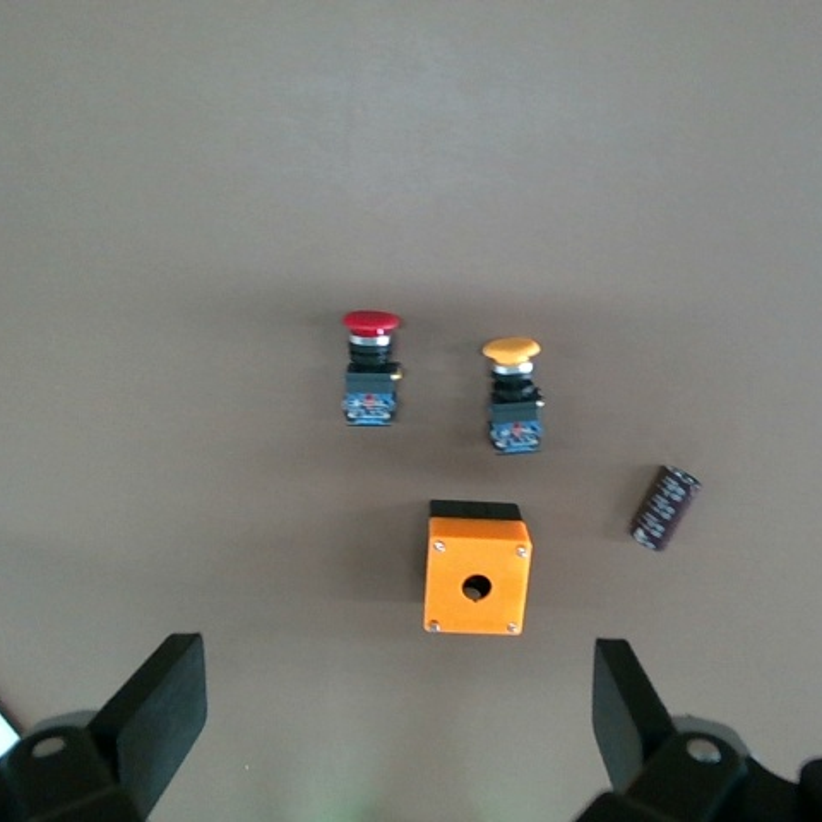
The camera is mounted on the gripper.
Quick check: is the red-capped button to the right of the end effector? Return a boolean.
False
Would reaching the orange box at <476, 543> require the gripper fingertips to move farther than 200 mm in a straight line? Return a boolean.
True
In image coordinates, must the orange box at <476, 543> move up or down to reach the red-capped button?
up
